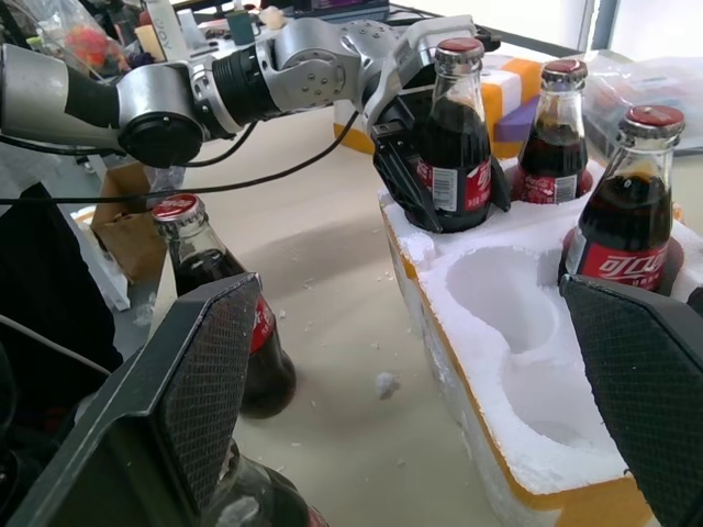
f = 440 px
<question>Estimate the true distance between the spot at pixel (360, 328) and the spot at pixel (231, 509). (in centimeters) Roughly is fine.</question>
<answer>24 centimeters</answer>
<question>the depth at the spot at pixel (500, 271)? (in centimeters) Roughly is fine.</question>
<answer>28 centimeters</answer>
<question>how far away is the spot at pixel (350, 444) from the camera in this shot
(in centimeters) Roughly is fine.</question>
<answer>30 centimeters</answer>
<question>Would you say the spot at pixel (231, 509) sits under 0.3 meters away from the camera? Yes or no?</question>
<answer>yes</answer>
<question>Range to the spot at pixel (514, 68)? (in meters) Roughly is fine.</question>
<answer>0.52 meters</answer>
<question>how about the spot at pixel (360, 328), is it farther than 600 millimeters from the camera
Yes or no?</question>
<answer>no</answer>
